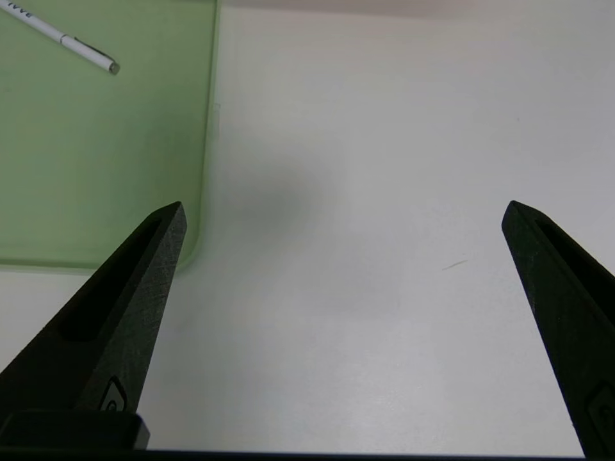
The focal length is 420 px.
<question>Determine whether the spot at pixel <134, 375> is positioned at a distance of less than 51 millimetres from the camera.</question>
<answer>No</answer>
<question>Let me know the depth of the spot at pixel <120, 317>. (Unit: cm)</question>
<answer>Roughly 7.6 centimetres from the viewpoint.</answer>
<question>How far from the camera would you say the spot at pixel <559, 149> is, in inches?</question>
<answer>It's 13.6 inches away.</answer>
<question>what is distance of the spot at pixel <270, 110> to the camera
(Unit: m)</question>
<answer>0.340 metres, roughly.</answer>
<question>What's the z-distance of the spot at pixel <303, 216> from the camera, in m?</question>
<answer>0.331 metres or so.</answer>
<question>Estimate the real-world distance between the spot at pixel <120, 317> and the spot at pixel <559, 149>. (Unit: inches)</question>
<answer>Somewhere around 14.7 inches.</answer>
